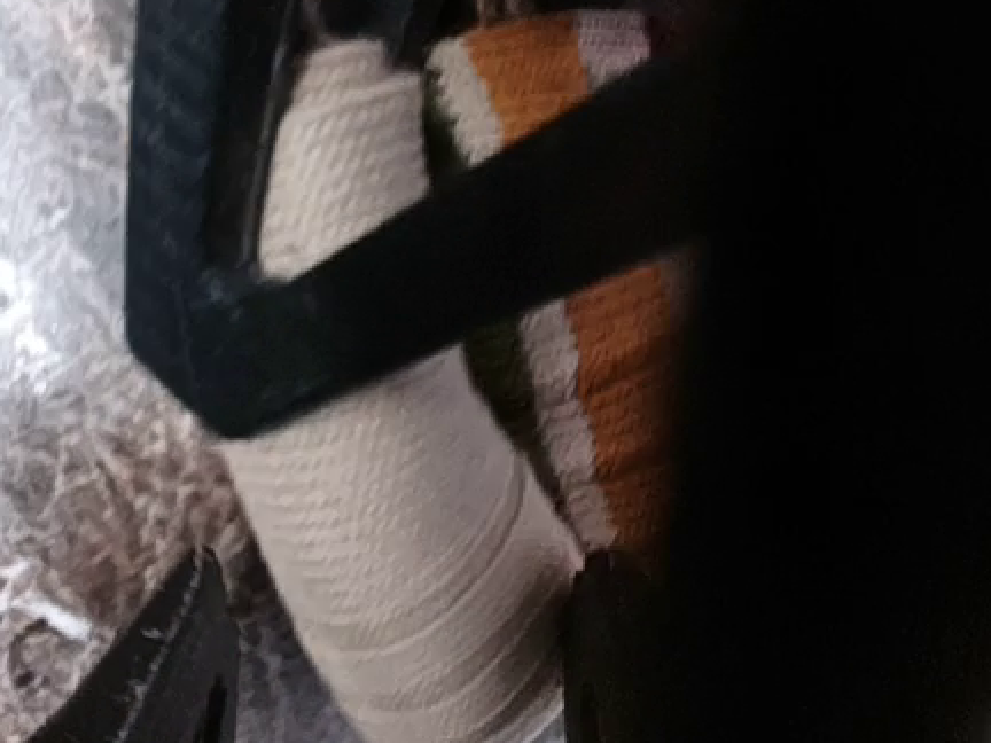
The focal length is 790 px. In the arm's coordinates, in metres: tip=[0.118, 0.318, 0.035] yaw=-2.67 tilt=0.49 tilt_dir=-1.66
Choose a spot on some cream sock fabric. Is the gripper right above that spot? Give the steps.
Cream sock fabric: at (416, 546)
Going straight down, the gripper lands at: (401, 559)
Error right in the picture ≈ 0.000 m
Error up in the picture ≈ 0.004 m
Picture right, in the arm's axes = (cos(yaw), sin(yaw)) = (cos(-2.67), sin(-2.67)) = (-0.891, -0.454)
Picture up, in the arm's axes = (-sin(yaw), cos(yaw)) = (0.454, -0.891)
Move = error right × picture right + error up × picture up = 0.000 × (-0.891, -0.454) + 0.004 × (0.454, -0.891) = (0.002, -0.004) m
New position = tip + move = (0.118, 0.318) + (0.002, -0.004) = (0.120, 0.314) m
Distance to move = √(0.002² + (-0.004)²) = 0.004 m
Lined up (within 0.02 m)? 0.004 < 0.02, so yes
